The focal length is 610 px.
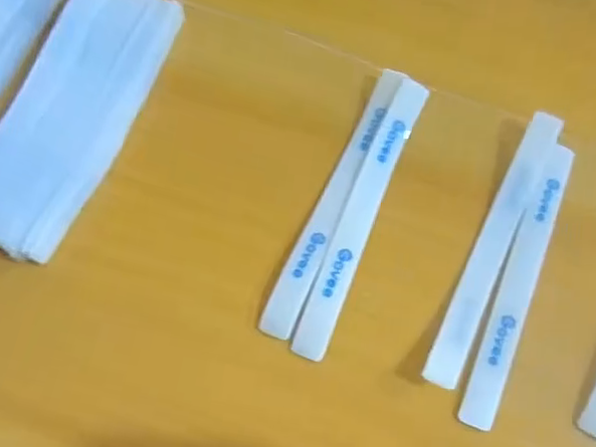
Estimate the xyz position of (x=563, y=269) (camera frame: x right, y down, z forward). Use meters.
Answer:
(0.104, 0.018, 0.230)

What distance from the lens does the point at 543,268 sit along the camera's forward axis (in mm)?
229

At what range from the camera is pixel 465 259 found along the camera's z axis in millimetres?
231

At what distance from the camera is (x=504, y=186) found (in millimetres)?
240

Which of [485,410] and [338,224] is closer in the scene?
[485,410]

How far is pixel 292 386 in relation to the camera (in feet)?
0.717

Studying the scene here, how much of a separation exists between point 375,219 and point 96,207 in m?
0.109

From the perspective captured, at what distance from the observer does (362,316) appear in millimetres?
225

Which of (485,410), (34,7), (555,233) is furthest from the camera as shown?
(34,7)

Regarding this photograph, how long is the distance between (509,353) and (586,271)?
4.7cm

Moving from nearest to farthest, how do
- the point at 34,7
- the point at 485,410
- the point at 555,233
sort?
1. the point at 485,410
2. the point at 555,233
3. the point at 34,7

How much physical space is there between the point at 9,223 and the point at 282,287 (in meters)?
0.105

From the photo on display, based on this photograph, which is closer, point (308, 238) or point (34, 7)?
point (308, 238)

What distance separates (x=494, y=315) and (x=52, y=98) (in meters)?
0.192

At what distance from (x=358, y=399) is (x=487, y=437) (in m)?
0.047

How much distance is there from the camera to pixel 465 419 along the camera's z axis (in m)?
0.211

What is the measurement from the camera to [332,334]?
22.2 centimetres

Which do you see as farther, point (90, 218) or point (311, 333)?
point (90, 218)

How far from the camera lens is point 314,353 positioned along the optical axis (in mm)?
221

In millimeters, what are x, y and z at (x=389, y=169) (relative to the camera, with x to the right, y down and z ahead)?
(37, -22, 245)

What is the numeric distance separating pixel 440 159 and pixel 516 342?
0.079 meters

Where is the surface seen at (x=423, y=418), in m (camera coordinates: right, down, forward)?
(0.045, 0.070, 0.214)

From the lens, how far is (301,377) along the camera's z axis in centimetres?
22.0
